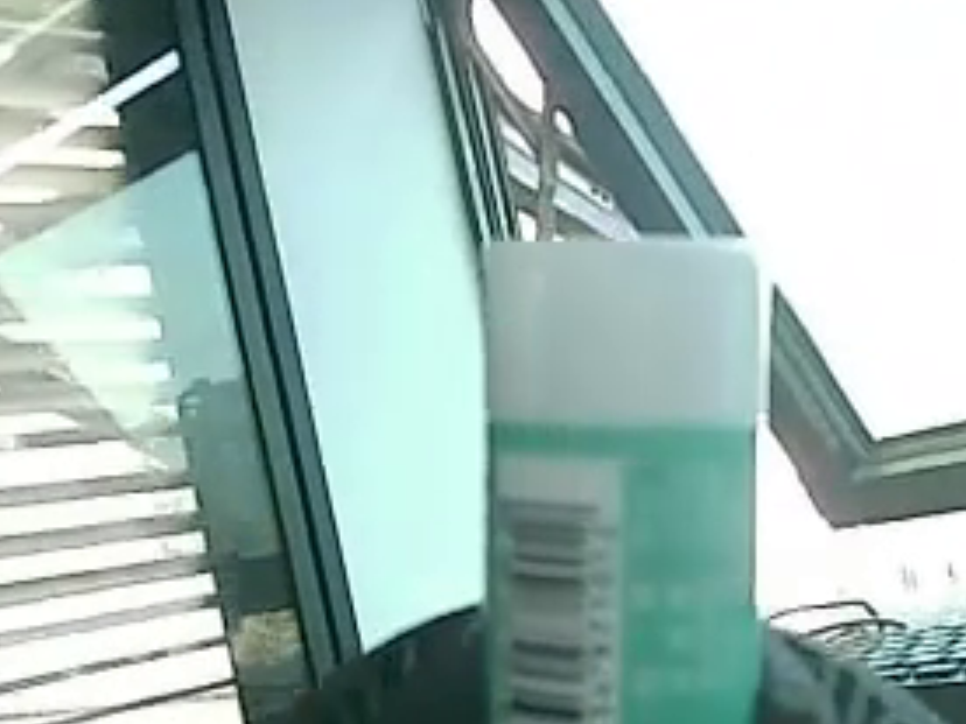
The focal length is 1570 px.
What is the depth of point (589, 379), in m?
0.11
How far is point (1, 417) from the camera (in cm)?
71.1
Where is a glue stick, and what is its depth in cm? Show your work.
Location: (624, 344)
Edge pixels: (490, 715), (749, 718)
Span in the image = sqrt((749 - 490)^2 + (718 - 715)^2) = 259 px
Actual span ≈ 1.9 cm
Distance = focal length * actual span / span in the image = 1570 * 1.9 / 259 = 11.5 cm
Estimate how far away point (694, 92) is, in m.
0.83
